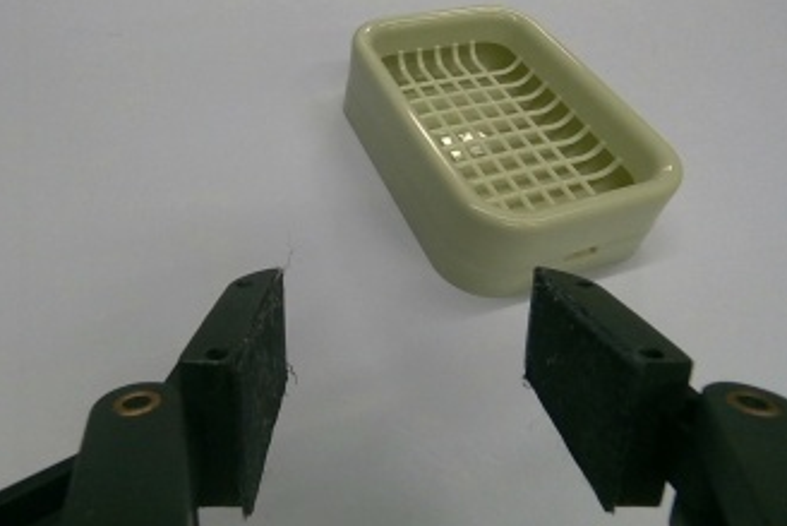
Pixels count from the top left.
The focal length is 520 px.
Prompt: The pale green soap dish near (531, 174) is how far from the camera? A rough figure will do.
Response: 19cm

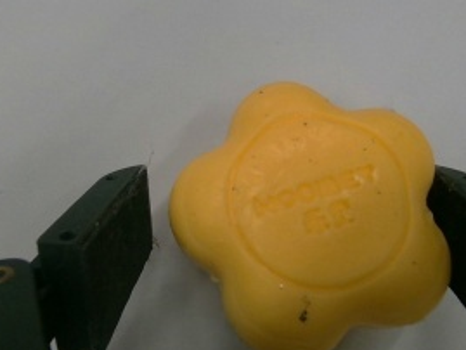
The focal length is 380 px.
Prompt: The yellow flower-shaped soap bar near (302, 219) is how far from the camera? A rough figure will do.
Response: 8cm

